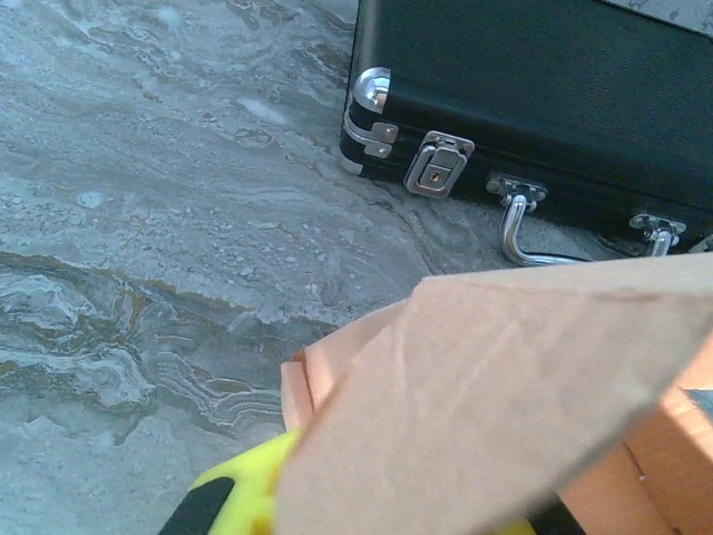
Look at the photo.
Depth to the spot at [579, 178], please. I need it in centimetres.
Answer:
The depth of the spot at [579, 178] is 24 centimetres.
What is the depth value of the spot at [54, 54]? I need it in centimetres.
Answer:
The camera's distance to the spot at [54, 54] comes out to 25 centimetres.
For this image, determine the depth of the spot at [605, 250]. I need it in centimetres.
Answer:
The z-distance from the camera to the spot at [605, 250] is 28 centimetres.
